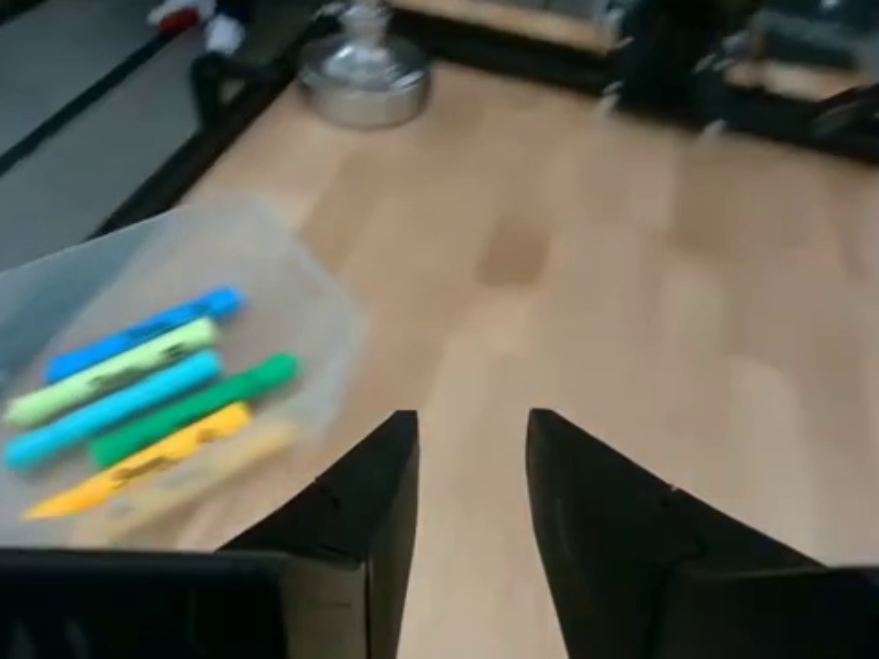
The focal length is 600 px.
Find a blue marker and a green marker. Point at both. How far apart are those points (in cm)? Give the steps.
Blue marker: pixel (224, 301), depth ≈ 38.7 cm
Green marker: pixel (257, 381), depth ≈ 35.2 cm
Offset in the image plane ≈ 5.8 cm
Depth offset = 38.7 - 35.2 = 3.5 cm
Distance = sqrt(offset in the image plane^2 + depth offset^2) = sqrt(5.8^2 + 3.5^2) = 6.8 cm
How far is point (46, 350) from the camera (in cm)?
36.4
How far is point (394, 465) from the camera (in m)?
0.081
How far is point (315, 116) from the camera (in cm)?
56.2
